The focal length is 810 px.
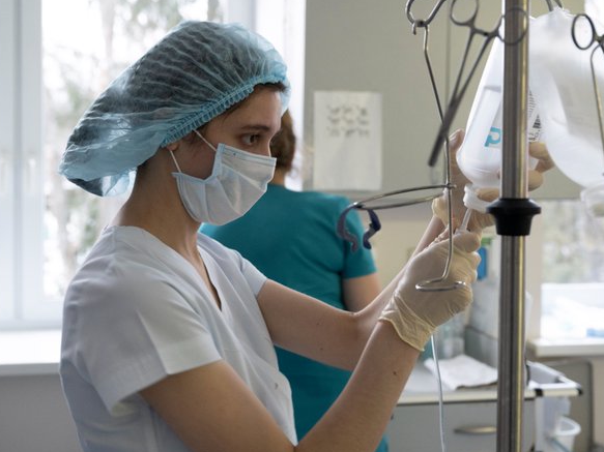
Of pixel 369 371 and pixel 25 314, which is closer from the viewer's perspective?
pixel 369 371

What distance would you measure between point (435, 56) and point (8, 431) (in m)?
1.75

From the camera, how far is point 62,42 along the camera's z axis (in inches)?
110

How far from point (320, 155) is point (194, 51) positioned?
53.3 inches

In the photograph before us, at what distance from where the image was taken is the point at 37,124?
275cm

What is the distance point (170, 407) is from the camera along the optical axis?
96 cm

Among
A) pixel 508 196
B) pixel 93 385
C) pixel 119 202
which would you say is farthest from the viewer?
pixel 119 202

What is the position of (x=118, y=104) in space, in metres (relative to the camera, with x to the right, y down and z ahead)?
(-0.26, -0.17, 1.15)

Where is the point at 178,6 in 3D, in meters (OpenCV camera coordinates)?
(-0.44, -0.78, 2.90)

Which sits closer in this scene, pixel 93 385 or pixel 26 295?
pixel 93 385

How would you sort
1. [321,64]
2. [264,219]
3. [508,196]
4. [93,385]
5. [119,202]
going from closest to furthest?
[508,196] < [93,385] < [264,219] < [321,64] < [119,202]

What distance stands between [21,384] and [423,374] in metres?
1.23

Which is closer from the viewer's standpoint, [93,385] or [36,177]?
[93,385]

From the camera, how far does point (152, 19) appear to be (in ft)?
9.39

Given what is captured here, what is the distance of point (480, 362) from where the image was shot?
8.31 feet

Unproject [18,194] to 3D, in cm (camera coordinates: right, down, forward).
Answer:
(-96, -11, 277)

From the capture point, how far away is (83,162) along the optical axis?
1.18 meters

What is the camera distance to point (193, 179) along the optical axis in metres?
1.15

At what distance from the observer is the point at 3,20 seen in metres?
2.71

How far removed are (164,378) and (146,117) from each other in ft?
1.23

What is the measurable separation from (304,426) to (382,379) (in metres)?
0.99

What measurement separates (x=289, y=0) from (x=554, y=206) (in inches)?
51.2

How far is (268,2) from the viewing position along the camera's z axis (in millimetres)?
2756
